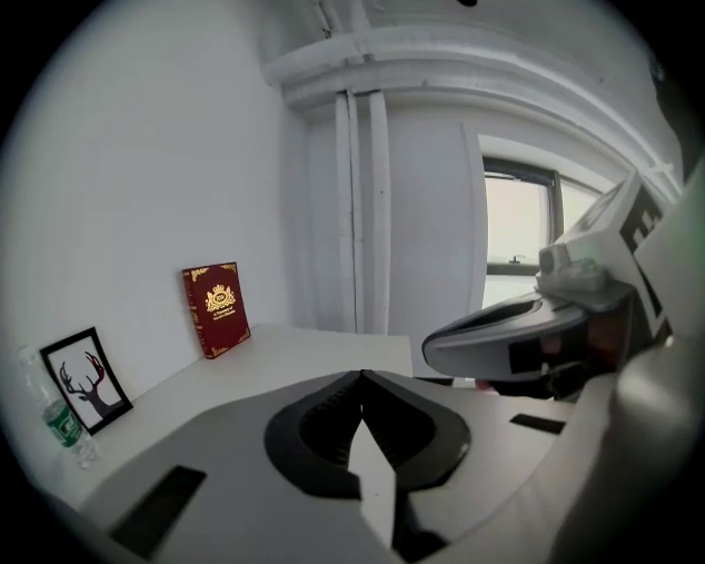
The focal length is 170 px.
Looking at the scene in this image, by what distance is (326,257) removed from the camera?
3.559 ft

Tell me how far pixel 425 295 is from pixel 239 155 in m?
1.150

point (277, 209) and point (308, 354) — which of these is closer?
point (308, 354)

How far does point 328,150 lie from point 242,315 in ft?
3.561

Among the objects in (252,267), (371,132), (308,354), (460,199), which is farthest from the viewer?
(460,199)

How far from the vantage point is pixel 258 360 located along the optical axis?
1.361ft

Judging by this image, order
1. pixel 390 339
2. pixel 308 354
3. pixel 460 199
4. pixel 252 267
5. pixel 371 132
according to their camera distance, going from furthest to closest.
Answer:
pixel 460 199
pixel 371 132
pixel 252 267
pixel 390 339
pixel 308 354

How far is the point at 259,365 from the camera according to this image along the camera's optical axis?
0.396m

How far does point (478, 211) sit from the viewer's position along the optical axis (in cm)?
78.3

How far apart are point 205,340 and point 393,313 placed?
3.061ft

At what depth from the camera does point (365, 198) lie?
79.2 cm

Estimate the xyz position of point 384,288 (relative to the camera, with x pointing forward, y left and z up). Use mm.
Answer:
(829, -159, -34)

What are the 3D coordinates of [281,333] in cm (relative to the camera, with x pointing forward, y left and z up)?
(58.7, 26.5, -19.2)

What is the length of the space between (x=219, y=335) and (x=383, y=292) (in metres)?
0.704

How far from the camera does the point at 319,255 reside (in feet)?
3.599

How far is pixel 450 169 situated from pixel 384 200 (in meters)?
0.487

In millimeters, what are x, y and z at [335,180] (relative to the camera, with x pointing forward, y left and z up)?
(969, 111, 645)

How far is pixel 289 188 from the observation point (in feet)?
2.706

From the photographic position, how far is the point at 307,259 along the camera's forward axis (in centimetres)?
103.3

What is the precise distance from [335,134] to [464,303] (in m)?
1.365

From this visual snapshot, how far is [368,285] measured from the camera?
33.89 inches

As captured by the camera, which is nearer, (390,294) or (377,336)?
(377,336)

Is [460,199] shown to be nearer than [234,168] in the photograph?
No
